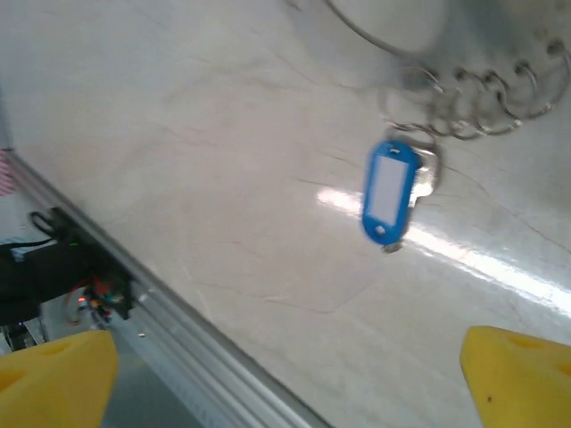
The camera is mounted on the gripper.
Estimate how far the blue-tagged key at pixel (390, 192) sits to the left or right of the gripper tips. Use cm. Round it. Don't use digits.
Five centimetres to the right

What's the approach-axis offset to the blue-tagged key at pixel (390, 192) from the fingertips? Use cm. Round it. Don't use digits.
Eight centimetres

